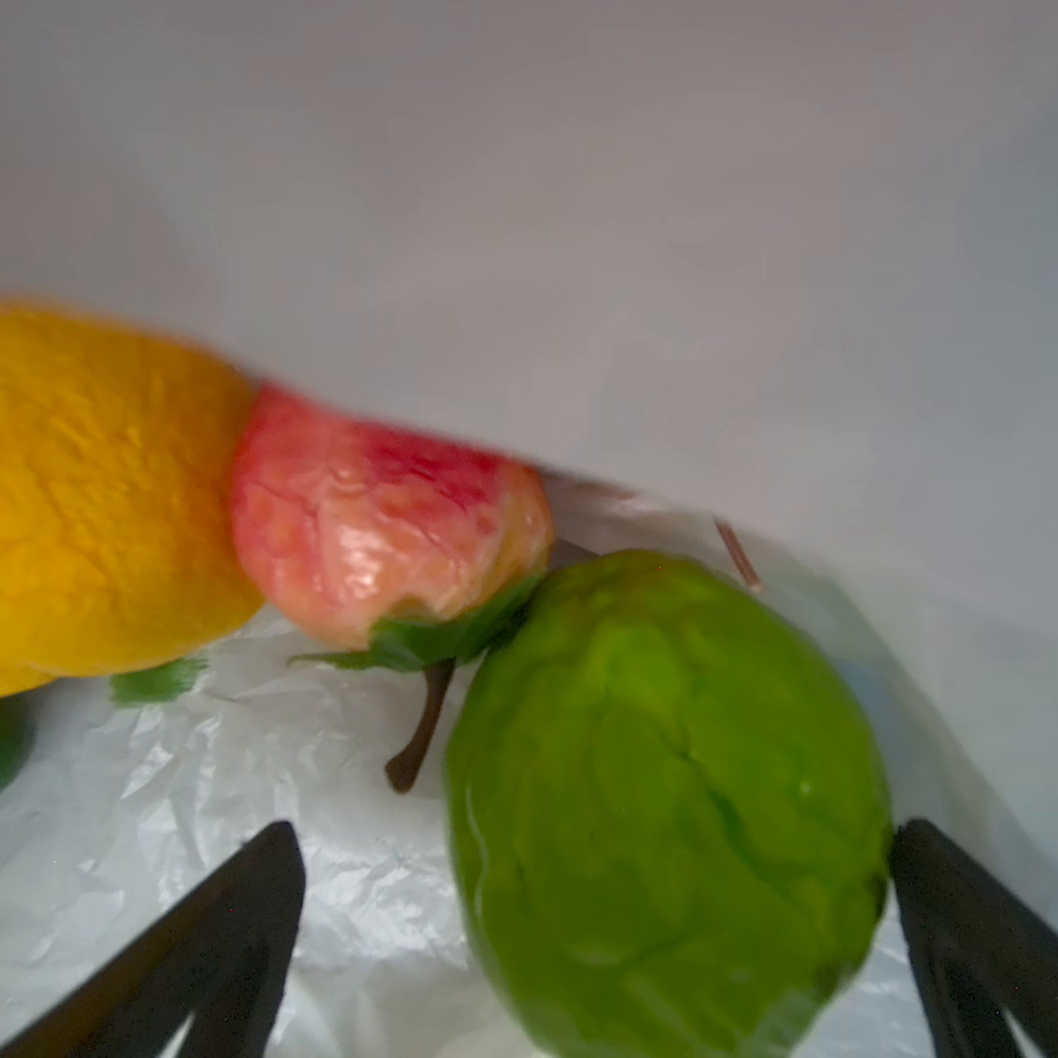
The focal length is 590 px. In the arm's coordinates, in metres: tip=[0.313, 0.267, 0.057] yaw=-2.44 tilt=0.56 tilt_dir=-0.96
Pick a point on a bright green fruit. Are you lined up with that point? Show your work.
Bright green fruit: pixel (666, 797)
Going straight down, the gripper lands at: (604, 858)
Gap right in the image ≈ 0.007 m
Gap up in the image ≈ 0.013 m
Image right, in the arm's axes = (cos(yaw), sin(yaw)) = (cos(-2.44), sin(-2.44)) = (-0.764, -0.645)
Image up, in the arm's axes = (-sin(yaw), cos(yaw)) = (0.645, -0.764)
Move = gap right × image right + gap up × image up = 0.007 × (-0.764, -0.645) + 0.013 × (0.645, -0.764) = (0.003, -0.014) m
New position = tip + move = (0.313, 0.267) + (0.003, -0.014) = (0.316, 0.253) m
Length of the move = √(0.003² + (-0.014)²) = 0.014 m
Lined up (within 0.02 m)? 0.014 < 0.02, so yes
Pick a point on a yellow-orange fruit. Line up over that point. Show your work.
Yellow-orange fruit: pixel (8, 495)
Going straight down, the gripper lands at: (604, 858)
Gap right in the image ≈ -0.086 m
Gap up in the image ≈ 0.052 m
Image right, in the arm's axes = (cos(yaw), sin(yaw)) = (cos(-2.44), sin(-2.44)) = (-0.764, -0.645)
Image up, in the arm's axes = (-sin(yaw), cos(yaw)) = (0.645, -0.764)
Move = gap right × image right + gap up × image up = -0.086 × (-0.764, -0.645) + 0.052 × (0.645, -0.764) = (0.099, 0.016) m
New position = tip + move = (0.313, 0.267) + (0.099, 0.016) = (0.412, 0.283) m
Length of the move = √(0.099² + 0.016²) = 0.100 m
Lined up to begin with (within 0.02 m)? 0.100 ≥ 0.02, so no
